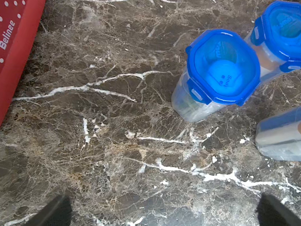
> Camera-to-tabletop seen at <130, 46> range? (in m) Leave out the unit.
0.362
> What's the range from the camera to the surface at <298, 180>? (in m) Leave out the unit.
0.332
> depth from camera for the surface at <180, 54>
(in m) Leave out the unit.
0.366
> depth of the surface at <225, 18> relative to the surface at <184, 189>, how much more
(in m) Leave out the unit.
0.078
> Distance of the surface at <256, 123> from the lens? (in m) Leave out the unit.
0.349
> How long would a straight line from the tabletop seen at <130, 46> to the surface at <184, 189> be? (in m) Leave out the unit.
0.259
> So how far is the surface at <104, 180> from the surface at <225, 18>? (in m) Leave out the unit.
0.383
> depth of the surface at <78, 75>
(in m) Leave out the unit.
0.343
